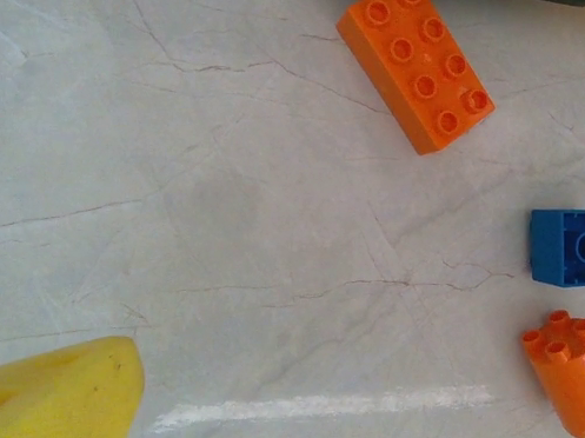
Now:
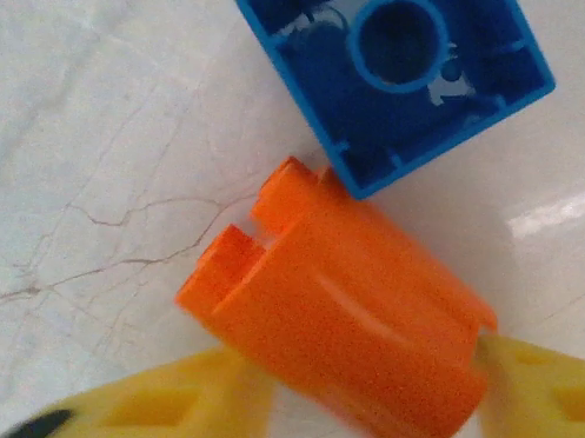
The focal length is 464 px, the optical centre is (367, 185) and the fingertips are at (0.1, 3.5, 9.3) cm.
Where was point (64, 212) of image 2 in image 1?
[435, 254]
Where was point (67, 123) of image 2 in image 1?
[453, 219]
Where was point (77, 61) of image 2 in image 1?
[467, 199]
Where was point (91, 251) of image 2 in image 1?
[437, 274]
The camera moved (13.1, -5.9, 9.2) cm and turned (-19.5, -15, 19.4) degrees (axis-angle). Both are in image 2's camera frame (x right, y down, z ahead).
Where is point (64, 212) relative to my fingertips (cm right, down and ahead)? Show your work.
Same point in image 1: (435, 254)
Lens distortion: small
Corrected for the turn = (435, 254) rotated by (19.5, 15, -19.4) degrees = (562, 44)
Shift in x = 562 - 64 = 498 px
Pixels from centre = 562 - 367 = 195 px
Depth = (focal length · move right - pixels from centre · move ahead) / shift = (464 · 13.1 - 195 · 9.2) / 498 = (6078.4 - 1794) / 498 = 4284.4 / 498 = 8.6 cm
Right of the camera = (x - centre x) · depth / focal length = (64 - 367) · 8.6 / 464 = -5.6 cm
Down from the camera = (y - centre y) · depth / focal length = (212 - 185) · 8.6 / 464 = 0.5 cm
Offset = (right, down, depth) - fingertips = (-5.6, 0.5, 8.6) - (0.1, 3.5, 9.3) = (-5.7, -3.0, -0.7) cm
Is that point where the fingertips would close? no
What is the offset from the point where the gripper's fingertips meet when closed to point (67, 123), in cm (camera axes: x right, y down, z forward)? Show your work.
Same point in image 1: (453, 219)
Lens distortion: small
Corrected for the turn = (453, 219) rotated by (19.5, 15, -19.4) degrees = (573, -3)
Shift in x = 573 - 67 = 506 px
Pixels from centre = 573 - 367 = 206 px
Depth = (focal length · move right - pixels from centre · move ahead) / shift = (464 · 13.1 - 206 · 9.2) / 506 = (6078.4 - 1895.2) / 506 = 4183.2 / 506 = 8.3 cm
Right of the camera = (x - centre x) · depth / focal length = (67 - 367) · 8.3 / 464 = -5.4 cm
Down from the camera = (y - centre y) · depth / focal length = (123 - 185) · 8.3 / 464 = -1.1 cm
Offset = (right, down, depth) - fingertips = (-5.4, -1.1, 8.3) - (0.1, 3.5, 9.3) = (-5.5, -4.6, -1.0) cm
Is that point where the fingertips would close? no
